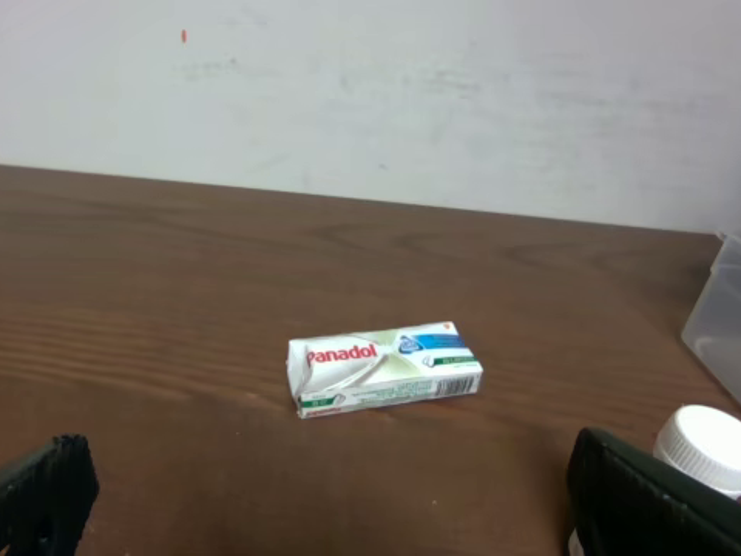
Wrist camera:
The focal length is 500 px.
Q1. Determine the left-right offset of the bottle cap at <709, 445> from the fingertips.
A1. 14 centimetres to the right or so.

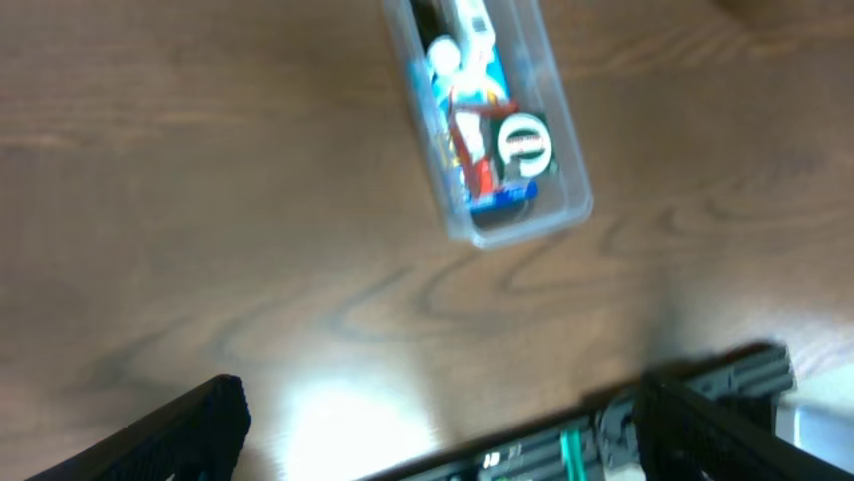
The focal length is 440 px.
Q2. Determine the left-right offset of the container at <514, 214> from the fingertips.
A2. 9 centimetres to the right or so.

